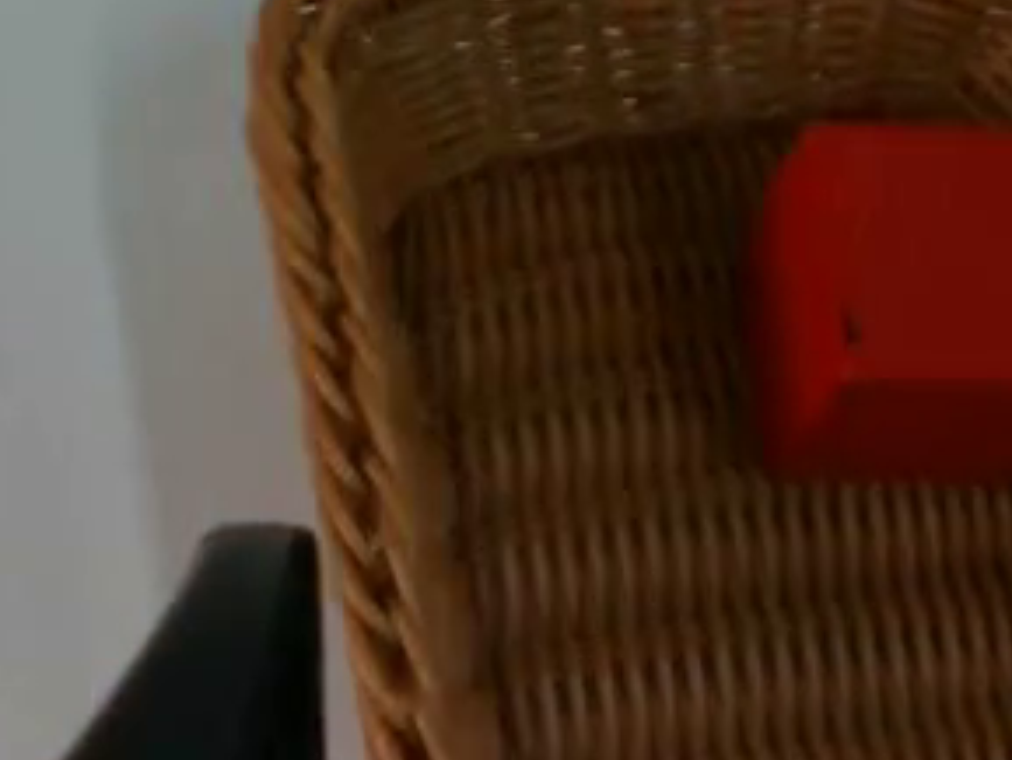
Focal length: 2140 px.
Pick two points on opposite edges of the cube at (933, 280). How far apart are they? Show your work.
Actual span: about 6.8 cm
Edge pixels: (933, 127), (933, 481)
Apparent span = 481 - 127 = 354 px
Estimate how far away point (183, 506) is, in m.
0.405
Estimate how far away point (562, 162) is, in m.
0.435
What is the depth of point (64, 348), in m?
0.417
